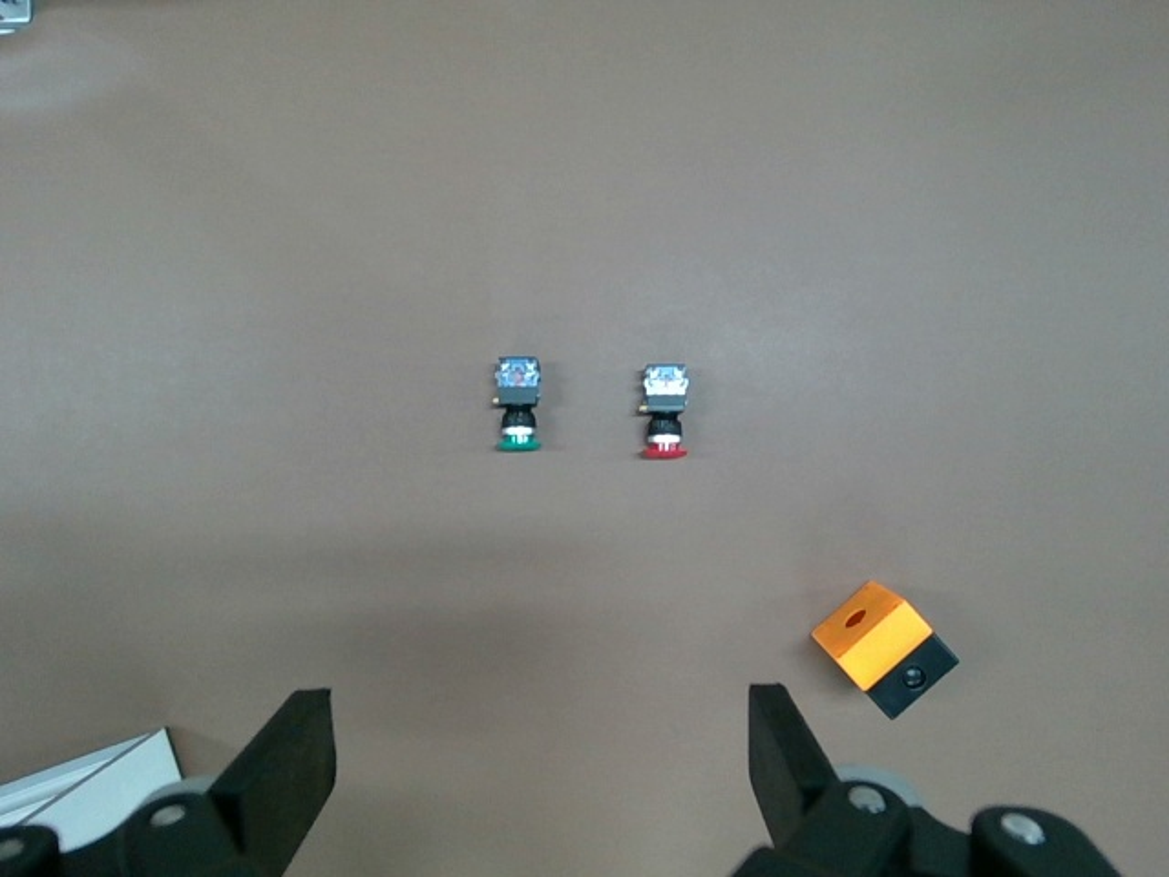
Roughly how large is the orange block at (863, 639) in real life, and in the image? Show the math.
Actual size ≈ 7.2 cm
Opposite edges: (837, 663), (907, 601)
Size in pixels = √((907 - 837)² + (663 - 601)²) = 94 px
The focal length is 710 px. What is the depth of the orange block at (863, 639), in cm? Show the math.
Depth = focal length · actual size / size in pixels = 710 · 7.2 / 94 = 54.4 cm
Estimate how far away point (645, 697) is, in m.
0.630
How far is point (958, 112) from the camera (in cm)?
60.3
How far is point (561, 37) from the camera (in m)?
0.612
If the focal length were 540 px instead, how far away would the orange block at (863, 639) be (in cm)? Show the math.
Depth = focal length · actual size / size in pixels = 540 · 7.2 / 94 = 41.4 cm
